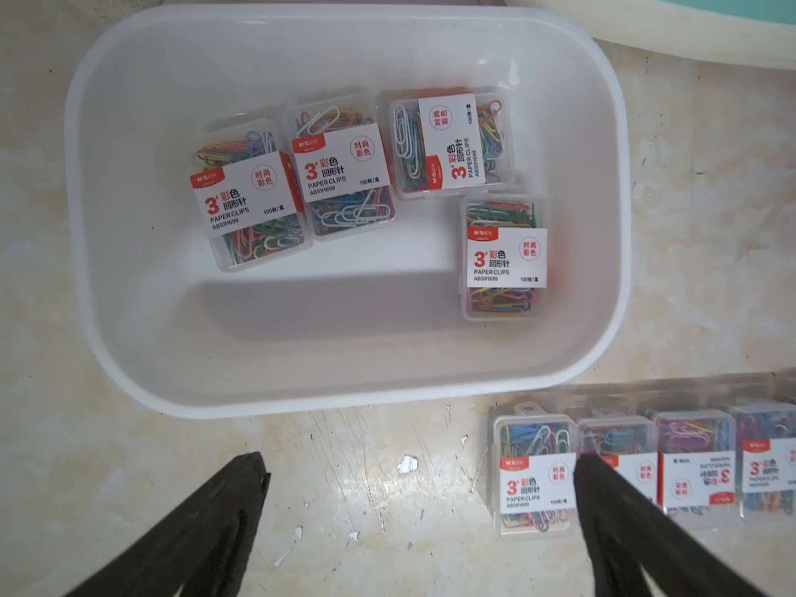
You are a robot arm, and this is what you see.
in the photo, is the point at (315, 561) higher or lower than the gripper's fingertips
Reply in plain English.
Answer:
In the photo, the point at (315, 561) appears lower than the gripper's fingertips.
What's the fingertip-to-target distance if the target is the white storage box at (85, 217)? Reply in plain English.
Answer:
From the end effector fingertips to the white storage box at (85, 217) it is 16 centimeters.
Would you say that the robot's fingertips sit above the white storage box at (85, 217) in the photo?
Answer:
No.
